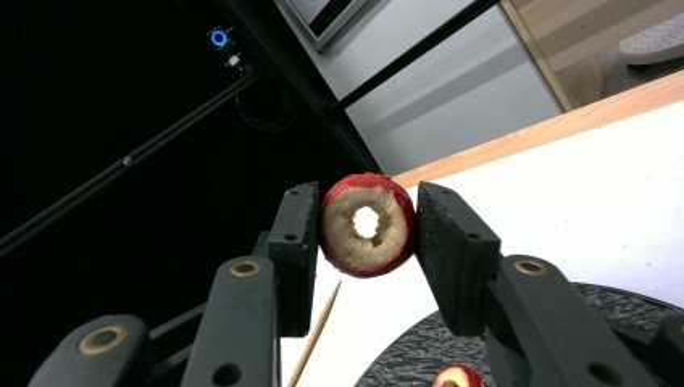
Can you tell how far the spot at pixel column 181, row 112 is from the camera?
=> It's 1.2 m away.
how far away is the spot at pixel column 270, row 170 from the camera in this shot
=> Around 1.4 m.
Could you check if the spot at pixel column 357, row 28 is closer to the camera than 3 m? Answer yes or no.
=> Yes.
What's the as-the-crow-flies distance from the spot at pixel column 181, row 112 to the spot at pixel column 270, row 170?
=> Looks like 0.4 m.
